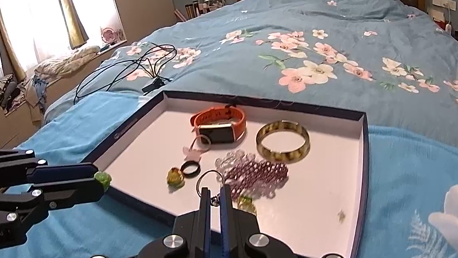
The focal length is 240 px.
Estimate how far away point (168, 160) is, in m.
0.289
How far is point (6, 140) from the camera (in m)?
1.473
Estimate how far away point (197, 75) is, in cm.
60.4
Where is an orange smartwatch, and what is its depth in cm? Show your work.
Position in the image: (232, 126)
Edges: (194, 128), (245, 122)
Span in the image = √((245 - 194)² + (128 - 122)²) = 51 px
True span ≈ 6.2 cm
Depth = focal length × true span / span in the image = 240 × 6.2 / 51 = 29.2 cm
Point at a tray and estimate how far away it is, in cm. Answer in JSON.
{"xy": [317, 211], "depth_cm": 19.3}
